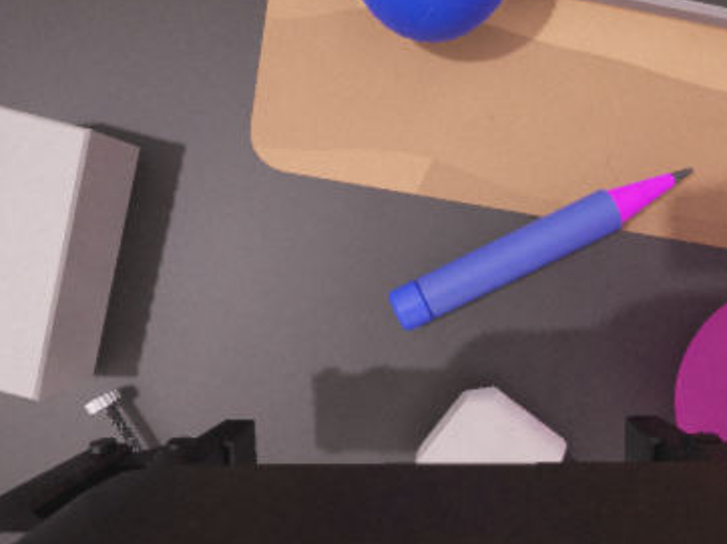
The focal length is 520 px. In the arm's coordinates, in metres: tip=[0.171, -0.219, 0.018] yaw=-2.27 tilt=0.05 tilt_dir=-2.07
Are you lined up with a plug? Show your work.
Plug: at (491, 432)
Spot straight below the gripper: (430, 402)
Offset right in the image ≈ 0.017 m
Offset up in the image ≈ -0.006 m
Image right, in the arm's axes = (cos(yaw), sin(yaw)) = (cos(-2.27), sin(-2.27)) = (-0.644, -0.765)
Image up, in the arm's axes = (-sin(yaw), cos(yaw)) = (0.765, -0.644)
Move = offset right × image right + offset up × image up = 0.017 × (-0.644, -0.765) + (-0.006) × (0.765, -0.644) = (-0.016, -0.009) m
Goal = tip + move = (0.171, -0.219) + (-0.016, -0.009) = (0.155, -0.228) m
Distance to move = √((-0.016)² + (-0.009)²) = 0.018 m
Lined up (within 0.02 m)? 0.018 < 0.02, so yes
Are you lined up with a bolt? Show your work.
Bolt: at (115, 416)
Spot straight below the gripper: (430, 402)
Offset right in the image ≈ -0.095 m
Offset up in the image ≈ 0.000 m
Image right, in the arm's axes = (cos(yaw), sin(yaw)) = (cos(-2.27), sin(-2.27)) = (-0.644, -0.765)
Image up, in the arm's axes = (-sin(yaw), cos(yaw)) = (0.765, -0.644)
Move = offset right × image right + offset up × image up = -0.095 × (-0.644, -0.765) + 0.000 × (0.765, -0.644) = (0.061, 0.073) m
Goal = tip + move = (0.171, -0.219) + (0.061, 0.073) = (0.232, -0.146) m
Distance to move = √(0.061² + 0.073²) = 0.095 m
Lined up (within 0.02 m)? 0.095 ≥ 0.02, so no
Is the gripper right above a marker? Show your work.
Marker: at (525, 249)
Spot straight below the gripper: (430, 402)
Offset right in the image ≈ 0.026 m
Offset up in the image ≈ 0.047 m
Image right, in the arm's axes = (cos(yaw), sin(yaw)) = (cos(-2.27), sin(-2.27)) = (-0.644, -0.765)
Image up, in the arm's axes = (-sin(yaw), cos(yaw)) = (0.765, -0.644)
Move = offset right × image right + offset up × image up = 0.026 × (-0.644, -0.765) + 0.047 × (0.765, -0.644) = (0.019, -0.050) m
Goal = tip + move = (0.171, -0.219) + (0.019, -0.050) = (0.190, -0.269) m
Distance to move = √(0.019² + (-0.050)²) = 0.053 m
Lined up (within 0.02 m)? 0.053 ≥ 0.02, so no
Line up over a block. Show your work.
Block: at (39, 255)
Spot straight below the gripper: (430, 402)
Offset right in the image ≈ -0.099 m
Offset up in the image ≈ 0.048 m
Image right, in the arm's axes = (cos(yaw), sin(yaw)) = (cos(-2.27), sin(-2.27)) = (-0.644, -0.765)
Image up, in the arm's axes = (-sin(yaw), cos(yaw)) = (0.765, -0.644)
Move = offset right × image right + offset up × image up = -0.099 × (-0.644, -0.765) + 0.048 × (0.765, -0.644) = (0.100, 0.045) m
Goal = tip + move = (0.171, -0.219) + (0.100, 0.045) = (0.271, -0.174) m
Distance to move = √(0.100² + 0.045²) = 0.110 m
Lined up to begin with (within 0.02 m)? 0.110 ≥ 0.02, so no
